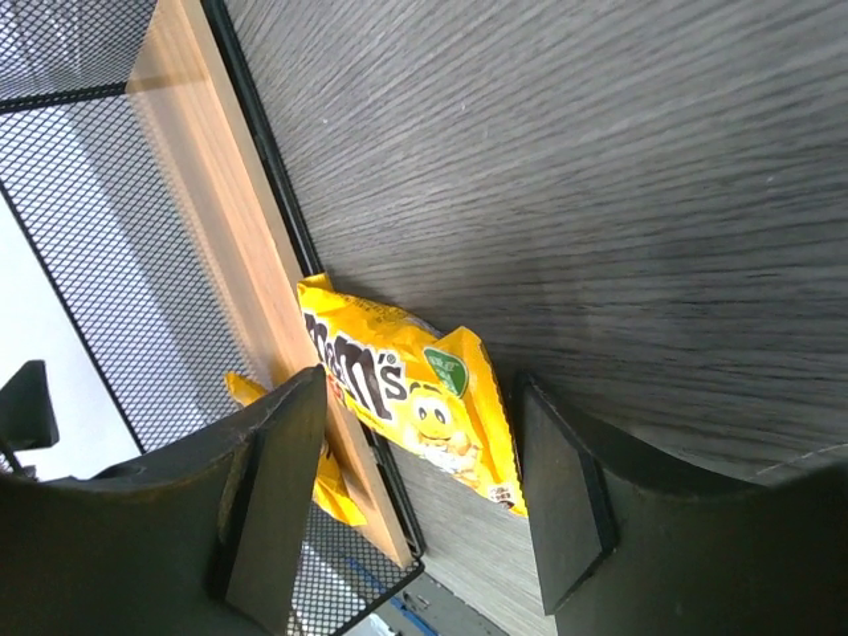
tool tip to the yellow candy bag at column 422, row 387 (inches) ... 0.3
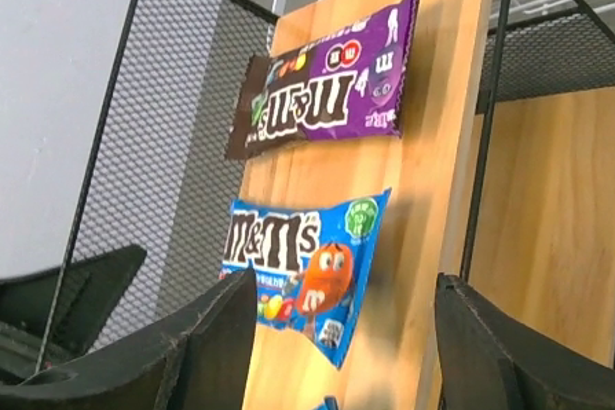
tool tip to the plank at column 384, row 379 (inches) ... 2.6
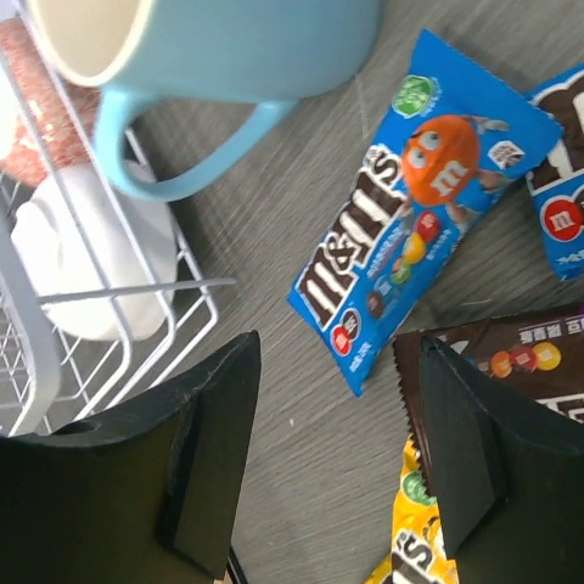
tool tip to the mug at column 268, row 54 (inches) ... 3.8
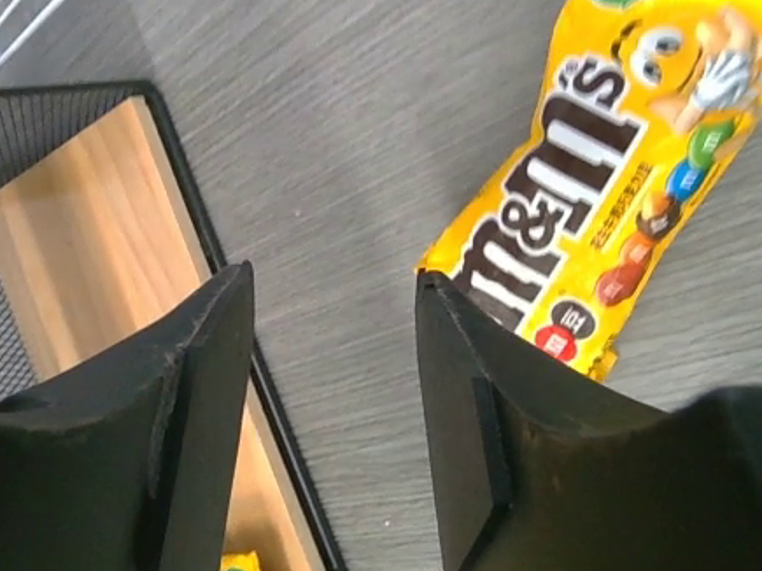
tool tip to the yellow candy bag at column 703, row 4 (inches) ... 4.3
